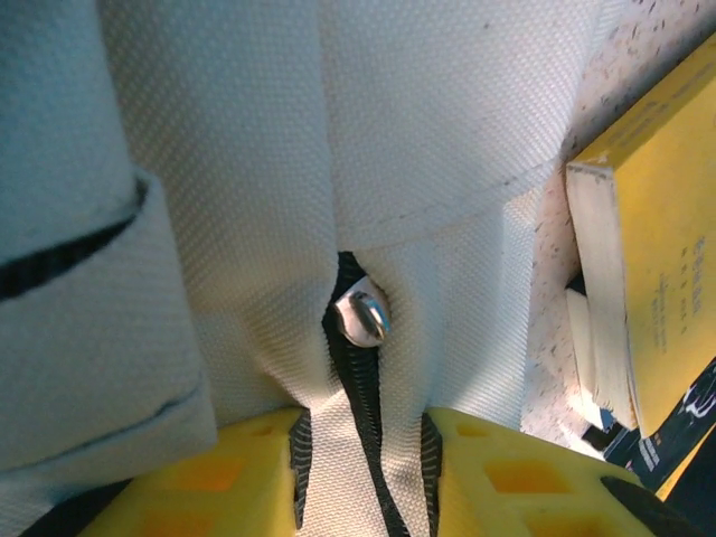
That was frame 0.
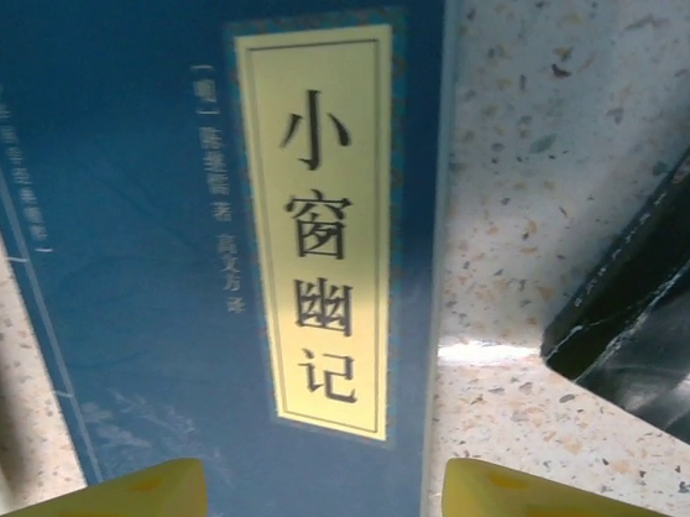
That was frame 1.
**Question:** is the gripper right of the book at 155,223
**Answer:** Yes.

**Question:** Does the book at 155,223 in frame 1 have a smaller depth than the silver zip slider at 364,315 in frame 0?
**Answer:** No.

